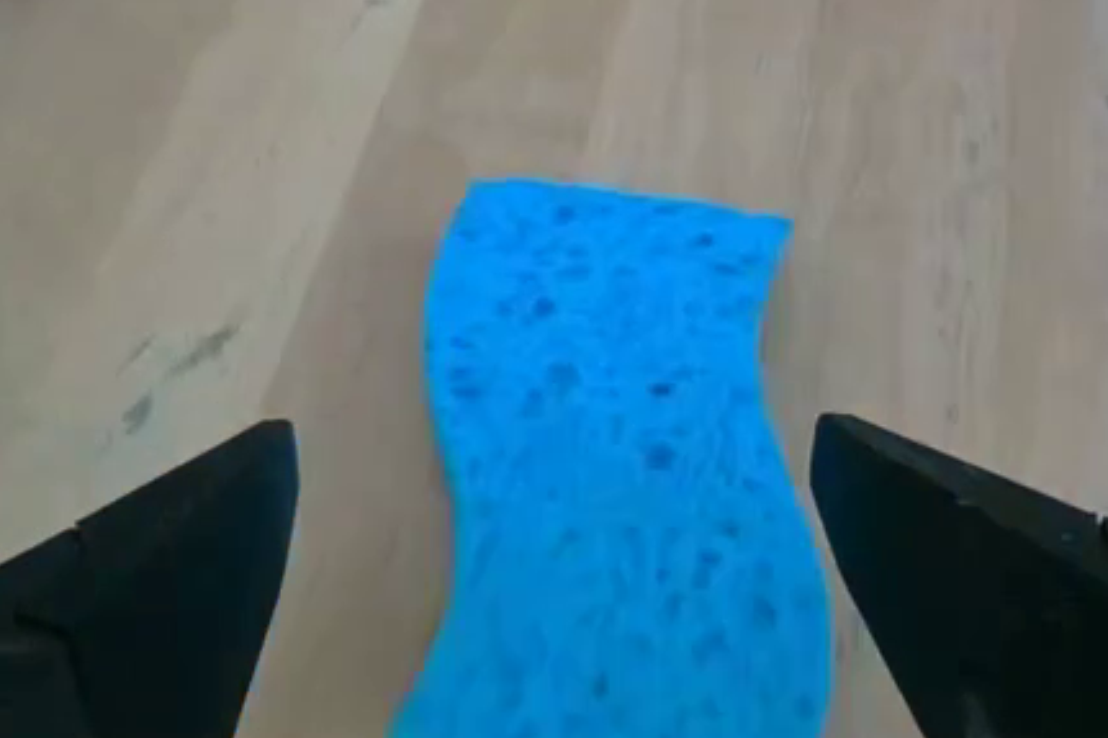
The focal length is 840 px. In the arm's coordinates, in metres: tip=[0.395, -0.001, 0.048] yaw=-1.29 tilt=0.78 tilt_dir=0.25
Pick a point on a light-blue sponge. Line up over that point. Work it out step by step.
Light-blue sponge: at (633, 446)
Where the gripper would land: (522, 510)
Gap right in the image: about 0.021 m
Gap up in the image: about 0.012 m
Image right, in the arm's axes = (cos(yaw), sin(yaw)) = (cos(-1.29), sin(-1.29)) = (0.277, -0.961)
Image up, in the arm's axes = (-sin(yaw), cos(yaw)) = (0.961, 0.277)
Move = gap right * image right + gap up * image up = 0.021 * (0.277, -0.961) + 0.012 * (0.961, 0.277) = (0.017, -0.017) m
Goal = tip + move = (0.395, -0.001) + (0.017, -0.017) = (0.412, -0.018) m
Length of the move = sqrt(0.017^2 + (-0.017)^2) = 0.024 m
Already lined up (within 0.02 m)? 0.024 >= 0.02, so no
